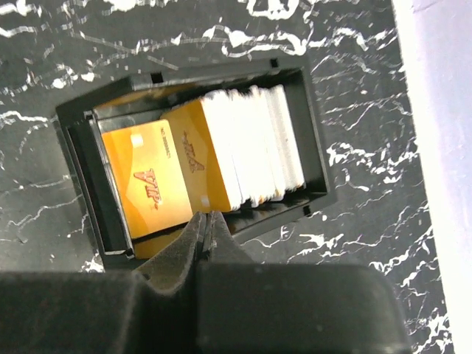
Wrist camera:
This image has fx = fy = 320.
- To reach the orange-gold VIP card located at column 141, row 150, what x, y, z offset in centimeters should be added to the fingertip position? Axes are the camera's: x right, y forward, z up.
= (-5.7, 10.3, 4.1)
